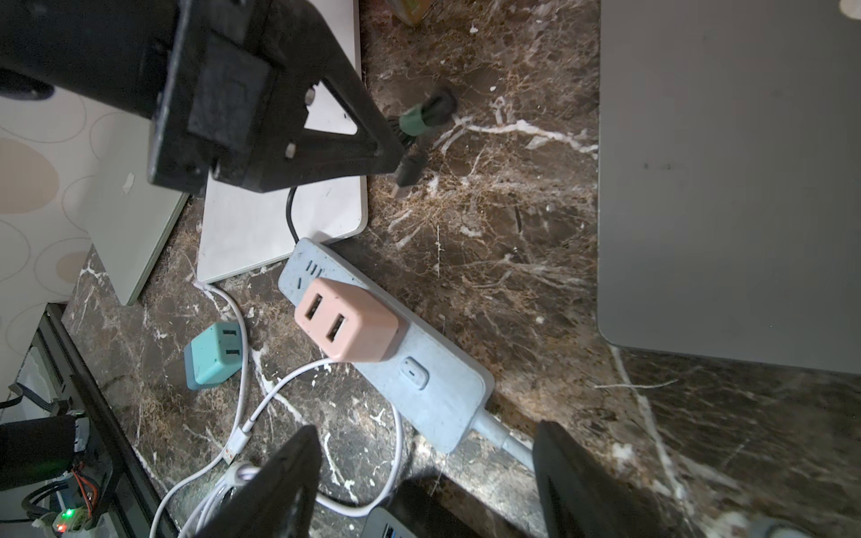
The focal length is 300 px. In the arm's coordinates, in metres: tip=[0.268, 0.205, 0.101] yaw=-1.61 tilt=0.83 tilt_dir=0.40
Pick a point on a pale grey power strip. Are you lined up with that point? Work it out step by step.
Pale grey power strip: at (428, 378)
Spot straight below the gripper: (485, 408)
Offset right in the picture ≈ -0.031 m
Offset up in the picture ≈ 0.013 m
Picture right, in the arm's axes = (cos(yaw), sin(yaw)) = (cos(-1.61), sin(-1.61)) = (-0.039, -0.999)
Picture up, in the arm's axes = (-sin(yaw), cos(yaw)) = (0.999, -0.039)
Move = offset right * picture right + offset up * picture up = -0.031 * (-0.039, -0.999) + 0.013 * (0.999, -0.039) = (0.014, 0.030) m
New position = tip + move = (0.268, 0.205) + (0.014, 0.030) = (0.282, 0.235) m
Length of the move = sqrt(0.014^2 + 0.030^2) = 0.033 m
Lined up (within 0.02 m)? 0.033 >= 0.02, so no
